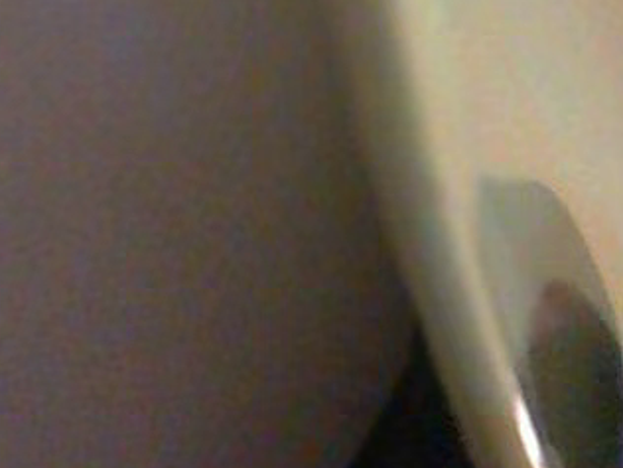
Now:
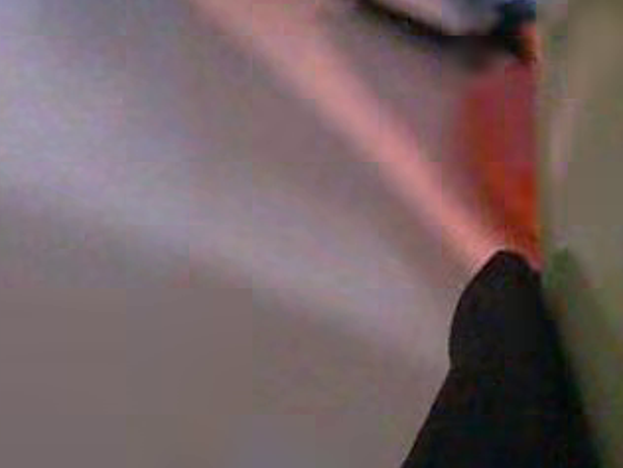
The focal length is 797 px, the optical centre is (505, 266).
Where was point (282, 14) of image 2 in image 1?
out of view
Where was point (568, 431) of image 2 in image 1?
on the gripper
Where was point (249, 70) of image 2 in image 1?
out of view
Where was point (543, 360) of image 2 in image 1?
on the gripper
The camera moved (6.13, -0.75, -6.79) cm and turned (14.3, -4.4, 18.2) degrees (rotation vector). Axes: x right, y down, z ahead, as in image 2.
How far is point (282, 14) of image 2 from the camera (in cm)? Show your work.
Same point in image 1: out of view, so can't triangulate
Depth ≈ 34.6 cm
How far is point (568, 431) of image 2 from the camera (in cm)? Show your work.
Same point in image 1: it moves with the camera, so can't triangulate
Depth ≈ 7.2 cm
